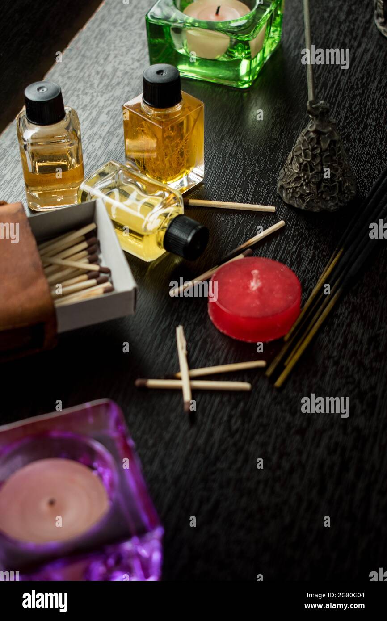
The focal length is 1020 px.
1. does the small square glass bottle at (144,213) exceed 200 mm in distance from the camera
yes
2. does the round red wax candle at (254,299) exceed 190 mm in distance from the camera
yes
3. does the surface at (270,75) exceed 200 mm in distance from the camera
yes
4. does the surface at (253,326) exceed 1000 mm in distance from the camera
no
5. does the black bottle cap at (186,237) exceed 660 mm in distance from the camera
no
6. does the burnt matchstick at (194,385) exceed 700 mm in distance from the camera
no
